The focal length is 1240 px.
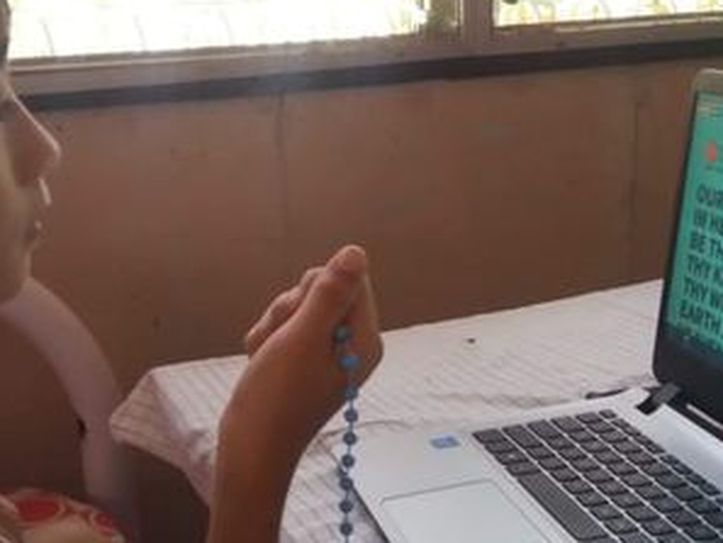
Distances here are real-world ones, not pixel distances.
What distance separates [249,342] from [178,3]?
870 millimetres

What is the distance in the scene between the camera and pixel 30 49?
5.02ft

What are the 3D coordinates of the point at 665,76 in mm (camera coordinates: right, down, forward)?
(451, -289, 1857)

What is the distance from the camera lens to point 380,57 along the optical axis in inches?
65.4

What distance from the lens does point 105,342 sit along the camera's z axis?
1.61m

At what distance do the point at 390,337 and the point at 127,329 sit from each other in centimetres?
41

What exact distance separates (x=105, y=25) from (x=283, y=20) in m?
0.24

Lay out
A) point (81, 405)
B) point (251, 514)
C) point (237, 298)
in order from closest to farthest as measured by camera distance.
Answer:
point (251, 514) < point (81, 405) < point (237, 298)

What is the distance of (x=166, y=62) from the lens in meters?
1.55

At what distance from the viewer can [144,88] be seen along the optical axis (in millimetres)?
1540

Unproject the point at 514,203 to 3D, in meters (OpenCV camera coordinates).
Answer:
(0.22, -0.10, 1.81)

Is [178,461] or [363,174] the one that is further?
[363,174]

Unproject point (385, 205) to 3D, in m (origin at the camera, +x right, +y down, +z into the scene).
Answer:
(0.03, -0.09, 1.72)

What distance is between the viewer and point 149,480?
1652 mm

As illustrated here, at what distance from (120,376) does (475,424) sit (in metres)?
0.69

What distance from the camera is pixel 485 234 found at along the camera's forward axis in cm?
180

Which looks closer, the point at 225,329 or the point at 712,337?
the point at 712,337

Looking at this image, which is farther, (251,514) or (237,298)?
(237,298)

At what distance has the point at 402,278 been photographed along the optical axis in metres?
1.76

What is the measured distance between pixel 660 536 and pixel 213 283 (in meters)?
0.90

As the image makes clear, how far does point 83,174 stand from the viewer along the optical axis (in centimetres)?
154

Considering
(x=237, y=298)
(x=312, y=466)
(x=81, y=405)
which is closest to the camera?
(x=312, y=466)

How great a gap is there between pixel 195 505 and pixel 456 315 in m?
0.46
